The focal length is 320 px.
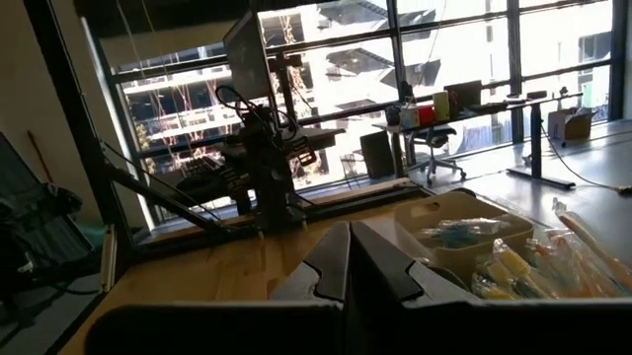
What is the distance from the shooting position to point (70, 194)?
907mm

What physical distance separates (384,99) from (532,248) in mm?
3438

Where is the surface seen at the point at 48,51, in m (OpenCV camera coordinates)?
(-0.531, -0.242, 0.611)

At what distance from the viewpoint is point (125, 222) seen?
71.8 cm

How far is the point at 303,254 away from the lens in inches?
24.85

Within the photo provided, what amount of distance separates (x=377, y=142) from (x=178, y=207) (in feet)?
9.781

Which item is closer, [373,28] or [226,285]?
[226,285]

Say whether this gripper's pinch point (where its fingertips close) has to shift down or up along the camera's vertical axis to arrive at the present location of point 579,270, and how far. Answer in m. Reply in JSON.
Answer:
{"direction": "down", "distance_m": 0.076}

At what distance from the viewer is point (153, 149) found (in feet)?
11.121

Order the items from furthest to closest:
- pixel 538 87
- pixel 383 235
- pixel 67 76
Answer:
pixel 538 87 > pixel 67 76 > pixel 383 235

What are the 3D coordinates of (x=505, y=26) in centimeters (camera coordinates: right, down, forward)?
(209.8, -173.1, 363.1)

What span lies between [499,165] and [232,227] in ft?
11.497

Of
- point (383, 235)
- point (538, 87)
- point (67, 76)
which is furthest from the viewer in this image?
point (538, 87)

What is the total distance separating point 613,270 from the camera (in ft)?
0.963

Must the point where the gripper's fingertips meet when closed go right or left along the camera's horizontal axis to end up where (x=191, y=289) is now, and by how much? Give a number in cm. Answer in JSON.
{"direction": "left", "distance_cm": 25.1}

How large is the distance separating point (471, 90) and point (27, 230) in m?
2.795

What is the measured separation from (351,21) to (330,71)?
1.929 ft

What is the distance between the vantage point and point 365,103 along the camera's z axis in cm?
361.3

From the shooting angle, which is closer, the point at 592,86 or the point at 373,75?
the point at 373,75

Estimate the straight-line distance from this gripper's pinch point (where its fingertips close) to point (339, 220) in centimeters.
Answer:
66.9

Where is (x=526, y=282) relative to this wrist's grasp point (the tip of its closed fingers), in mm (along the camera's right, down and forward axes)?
(186, 84, 196)

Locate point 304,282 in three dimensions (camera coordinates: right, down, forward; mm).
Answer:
(-4, 21, 64)

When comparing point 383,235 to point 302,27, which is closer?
point 383,235

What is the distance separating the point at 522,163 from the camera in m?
3.444

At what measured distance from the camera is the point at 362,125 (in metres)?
3.623

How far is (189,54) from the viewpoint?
3.248m

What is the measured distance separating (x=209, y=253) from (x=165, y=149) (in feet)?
10.105
